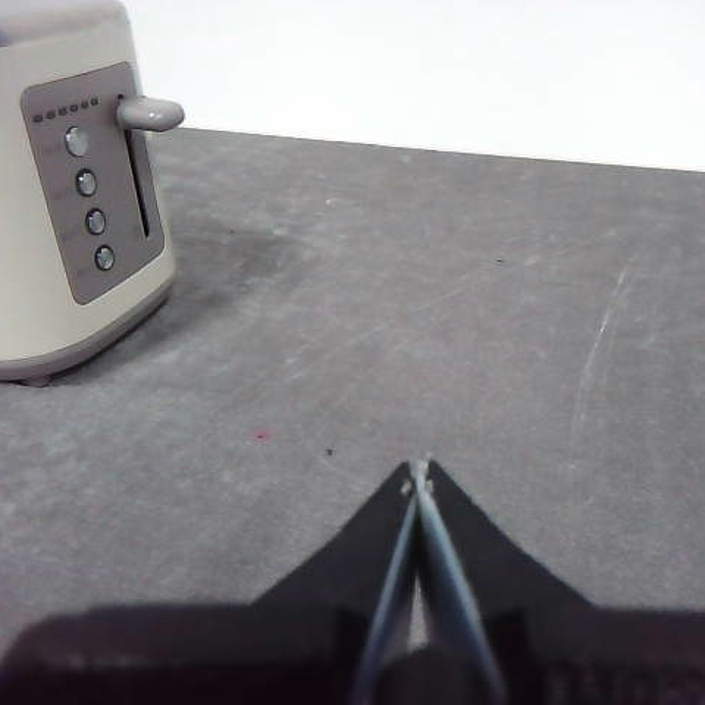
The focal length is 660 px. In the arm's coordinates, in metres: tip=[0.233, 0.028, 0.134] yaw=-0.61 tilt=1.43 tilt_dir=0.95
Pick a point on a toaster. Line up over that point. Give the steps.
Toaster: at (33, 193)
Spot straight below the gripper: below the picture
Offset right in the picture ≈ -0.180 m
Offset up in the picture ≈ 0.216 m
Picture right, in the arm's axes = (cos(yaw), sin(yaw)) = (cos(-0.61), sin(-0.61)) = (0.820, -0.573)
Picture up, in the arm's axes = (-sin(yaw), cos(yaw)) = (0.573, 0.820)
Move = offset right · picture right + offset up · picture up = -0.180 · (0.820, -0.573) + 0.216 · (0.573, 0.820) = (-0.024, 0.280) m
New position = tip + move = (0.233, 0.028) + (-0.024, 0.280) = (0.209, 0.308) m
Length of the move = √((-0.024)² + 0.280²) = 0.281 m
Lined up before moving (within 0.02 m)? 0.281 ≥ 0.02, so no
